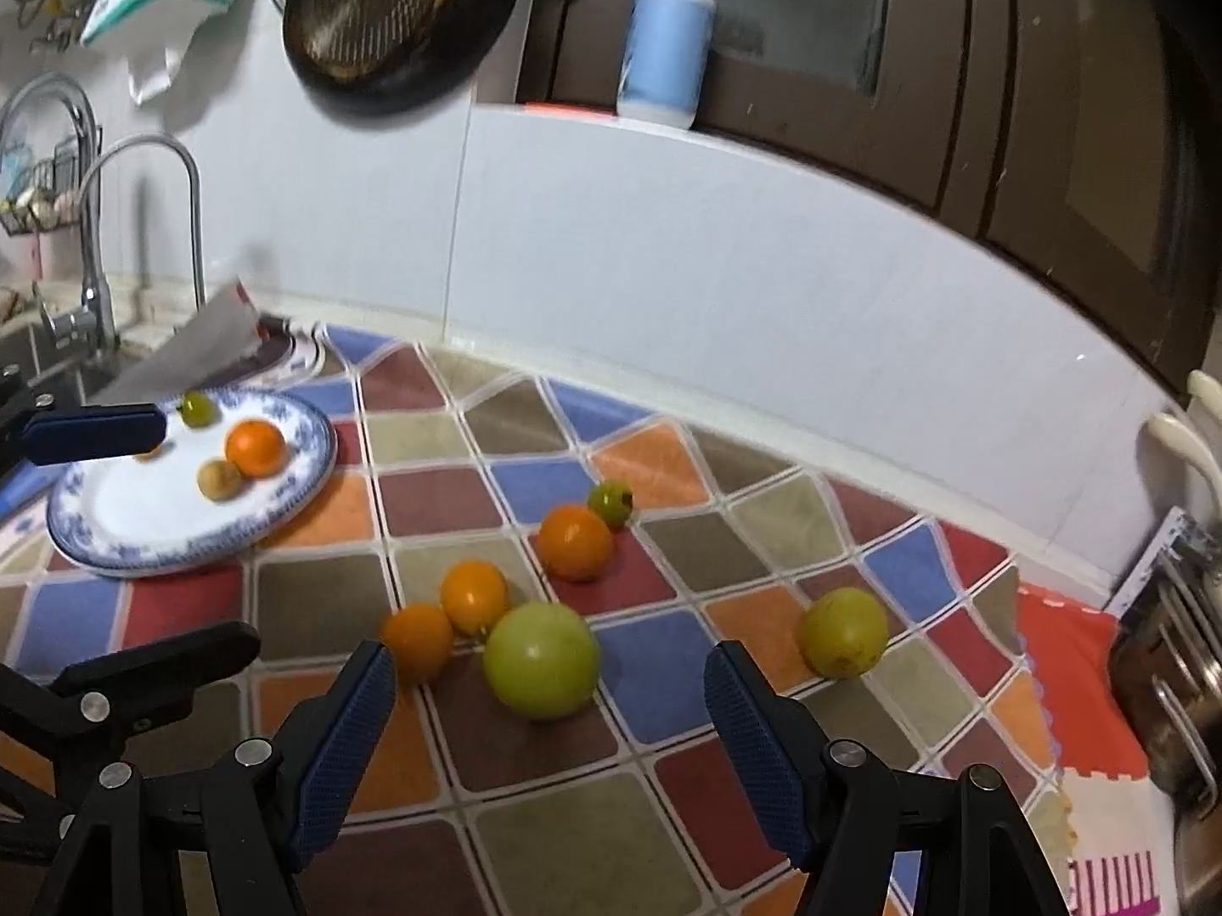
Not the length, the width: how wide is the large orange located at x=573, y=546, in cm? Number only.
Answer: 4
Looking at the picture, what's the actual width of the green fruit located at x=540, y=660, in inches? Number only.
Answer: 2
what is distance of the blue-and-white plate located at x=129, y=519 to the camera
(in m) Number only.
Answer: 0.24
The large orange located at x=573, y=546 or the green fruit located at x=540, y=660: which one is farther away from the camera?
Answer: large orange
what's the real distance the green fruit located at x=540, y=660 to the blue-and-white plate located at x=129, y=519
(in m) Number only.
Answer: 0.26
